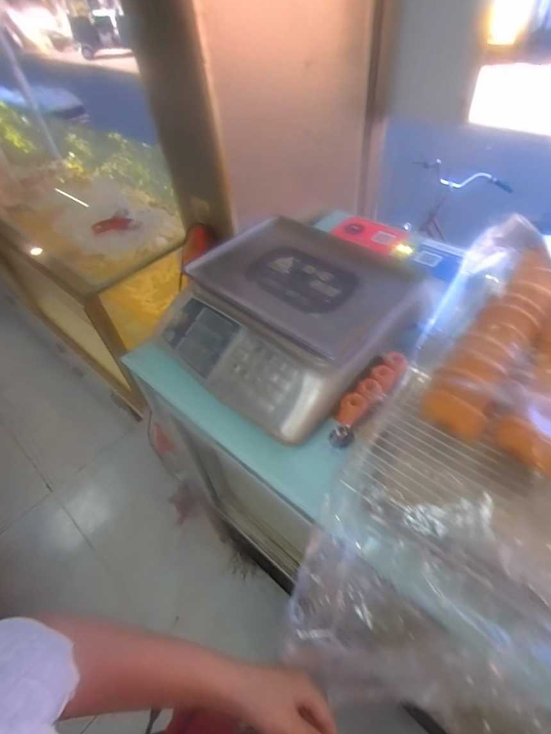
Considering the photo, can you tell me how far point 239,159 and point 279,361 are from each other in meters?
0.383

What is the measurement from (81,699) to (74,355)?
1378mm

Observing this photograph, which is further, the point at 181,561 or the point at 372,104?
the point at 181,561

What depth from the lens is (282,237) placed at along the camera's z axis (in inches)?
26.11

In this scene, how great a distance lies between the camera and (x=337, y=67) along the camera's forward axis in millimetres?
698

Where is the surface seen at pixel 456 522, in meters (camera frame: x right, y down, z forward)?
(0.176, 0.151, 0.362)

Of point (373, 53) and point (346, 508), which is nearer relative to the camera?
point (346, 508)

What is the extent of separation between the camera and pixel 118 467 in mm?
1477

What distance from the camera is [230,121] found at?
0.593 meters

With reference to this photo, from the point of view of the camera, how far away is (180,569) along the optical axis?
3.993 feet

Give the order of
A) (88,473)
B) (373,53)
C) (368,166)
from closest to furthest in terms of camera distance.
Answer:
(373,53) < (368,166) < (88,473)

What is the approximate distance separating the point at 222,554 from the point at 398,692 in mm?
965

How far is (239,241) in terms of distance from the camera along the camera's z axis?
0.646 metres

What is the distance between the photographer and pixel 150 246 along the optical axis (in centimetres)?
114.3

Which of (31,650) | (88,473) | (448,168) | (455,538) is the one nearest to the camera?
(31,650)

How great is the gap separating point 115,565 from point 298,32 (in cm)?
153.0

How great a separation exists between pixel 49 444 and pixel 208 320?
1.216 meters

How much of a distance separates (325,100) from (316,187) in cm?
16.4

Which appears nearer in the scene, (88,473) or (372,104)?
(372,104)

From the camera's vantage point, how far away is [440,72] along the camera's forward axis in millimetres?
1409

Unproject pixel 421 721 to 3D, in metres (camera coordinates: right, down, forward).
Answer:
(0.349, 0.846, 0.894)

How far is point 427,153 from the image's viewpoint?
159.7cm

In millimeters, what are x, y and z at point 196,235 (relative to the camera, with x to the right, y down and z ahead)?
(-164, -273, 771)
